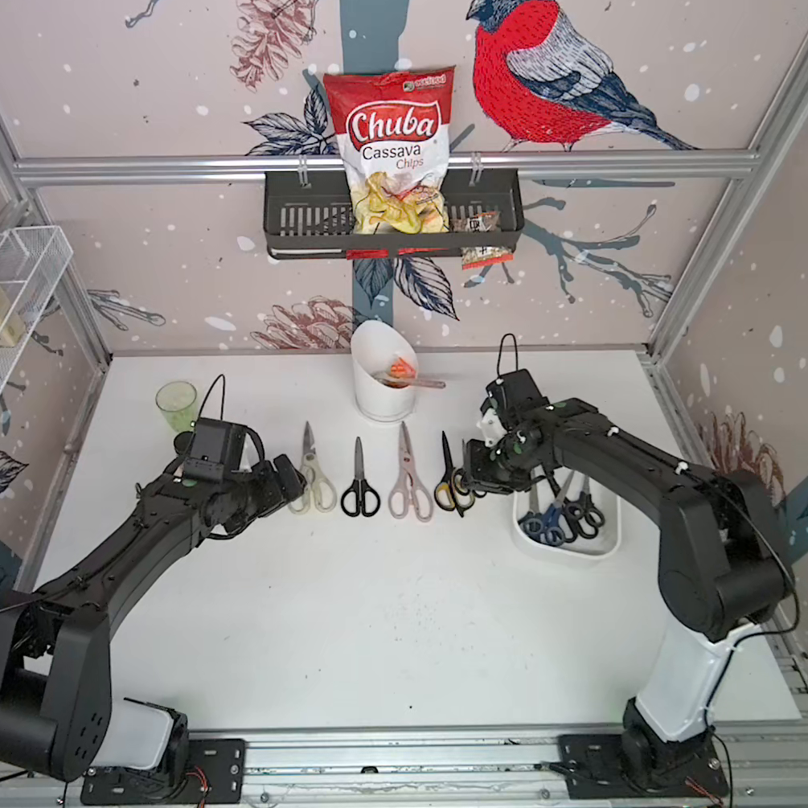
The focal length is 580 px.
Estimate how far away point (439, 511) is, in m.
0.991
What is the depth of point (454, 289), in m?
1.195
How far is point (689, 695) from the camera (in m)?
0.585
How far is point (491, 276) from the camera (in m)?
1.164
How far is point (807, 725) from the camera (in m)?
0.805
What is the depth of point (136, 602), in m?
0.530
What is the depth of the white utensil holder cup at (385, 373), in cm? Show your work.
Edge pixels: (385, 322), (385, 424)
Real size ≈ 19.2 cm
Apparent size = 424 − 322 = 102 px
Depth = focal length × real size / apparent size = 580 × 19.2 / 102 = 109.2 cm
